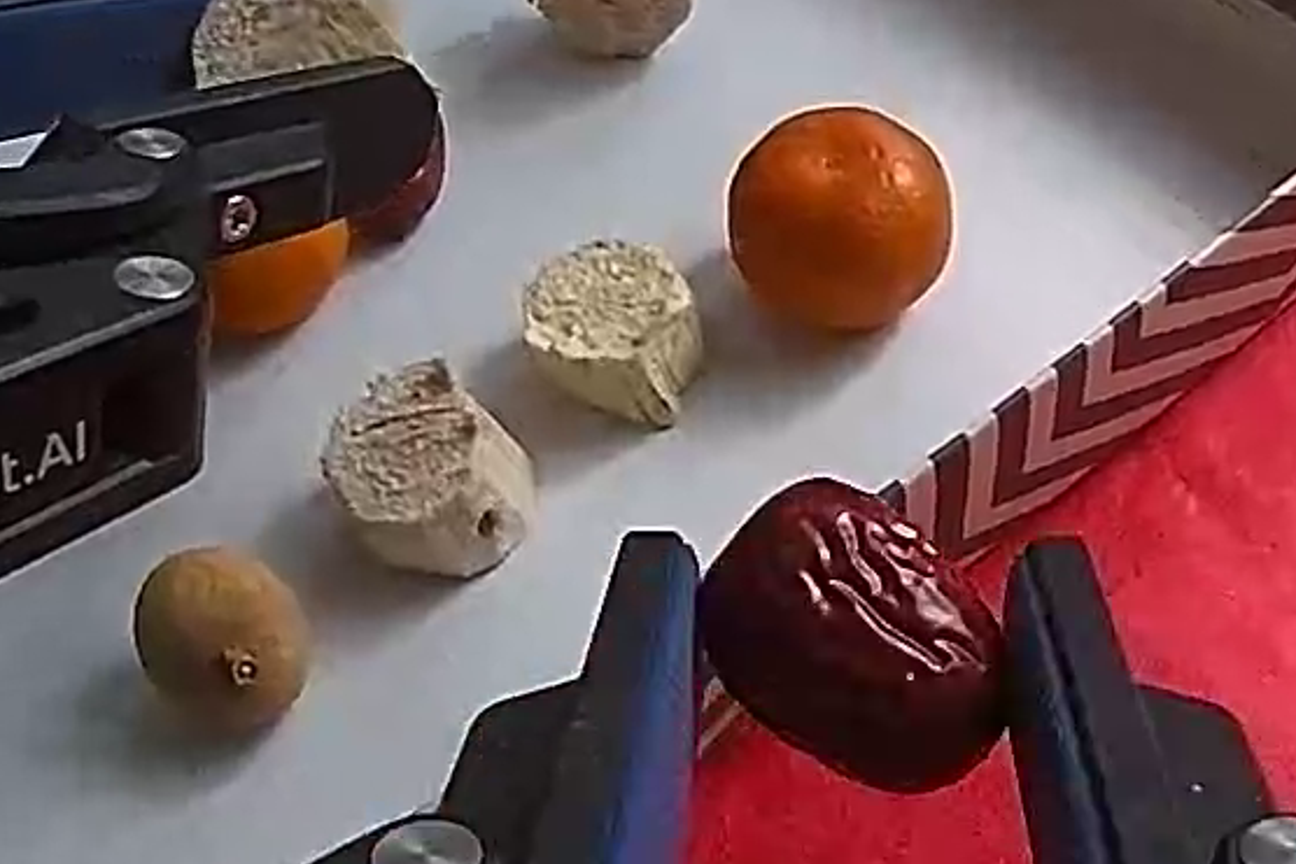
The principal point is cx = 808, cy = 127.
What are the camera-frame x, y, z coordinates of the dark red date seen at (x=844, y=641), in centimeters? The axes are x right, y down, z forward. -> 0.1, 3.3, 10.9
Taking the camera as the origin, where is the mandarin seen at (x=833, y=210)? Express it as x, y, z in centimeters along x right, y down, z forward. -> 0.1, -0.2, 20.6
